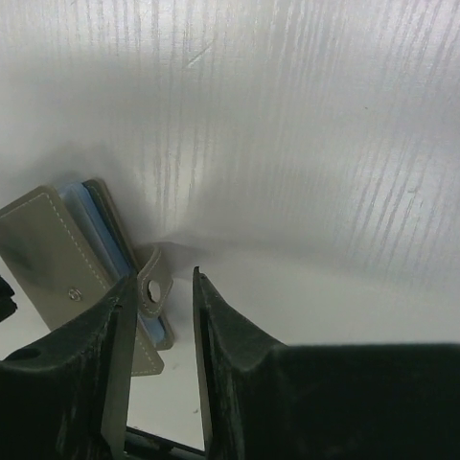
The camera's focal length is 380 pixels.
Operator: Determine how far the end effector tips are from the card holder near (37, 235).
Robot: approx. 67 mm
